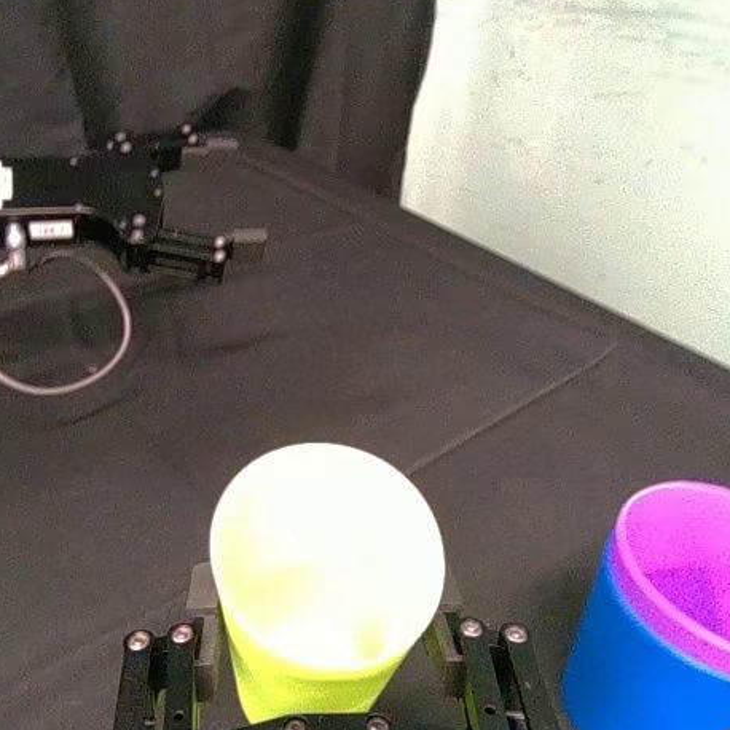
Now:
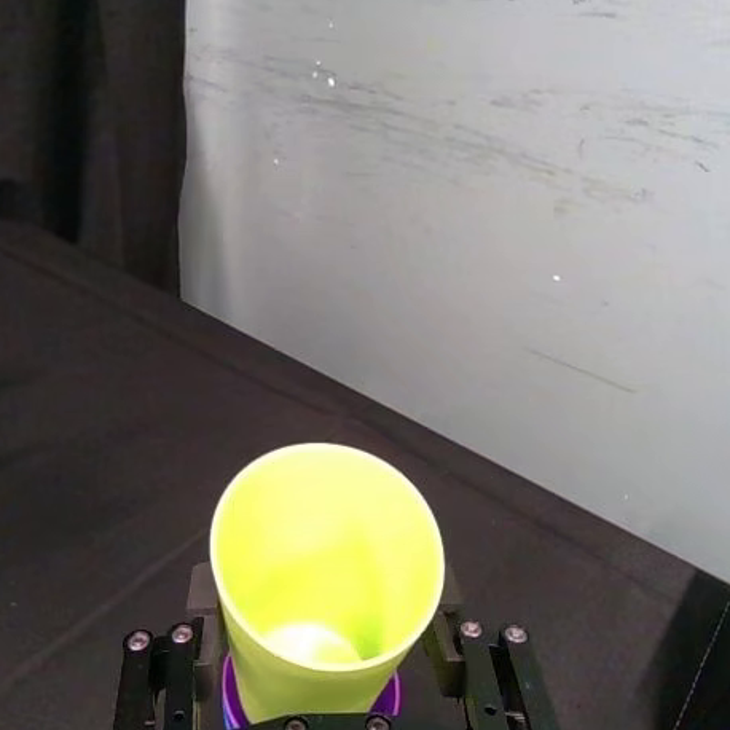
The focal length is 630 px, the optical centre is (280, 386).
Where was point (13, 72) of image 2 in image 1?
out of view
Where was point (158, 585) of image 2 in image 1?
[430, 474]
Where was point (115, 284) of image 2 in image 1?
[348, 194]
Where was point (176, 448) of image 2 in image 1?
[431, 349]
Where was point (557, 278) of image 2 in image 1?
out of view
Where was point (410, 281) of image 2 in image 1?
[666, 220]
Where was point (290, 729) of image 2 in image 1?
on the gripper
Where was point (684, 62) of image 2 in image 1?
out of view
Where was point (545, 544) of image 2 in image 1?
out of view
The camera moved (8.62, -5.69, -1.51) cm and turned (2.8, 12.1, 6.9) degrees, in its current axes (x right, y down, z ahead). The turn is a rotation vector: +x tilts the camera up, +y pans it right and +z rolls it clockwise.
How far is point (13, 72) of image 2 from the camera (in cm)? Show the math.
Match in image 1: out of view, so can't triangulate
Estimated depth ≈ 72.4 cm
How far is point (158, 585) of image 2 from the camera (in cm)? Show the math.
Match in image 1: (430, 474)
Lens distortion: small
Without the rotation = (430, 474) rotated by (-2.8, -12.1, -6.9) degrees = (306, 492)
Parallax in x = 306 - 158 = 148 px
Pixels from centre = 306 - 280 = 26 px
Depth = (focal length · move right - pixels from centre · move ahead) / parallax = (630 · 8.62 - 26 · (-1.51)) / 148 = (5430.6 - (-39.26)) / 148 = 5469.86 / 148 = 37.0 cm
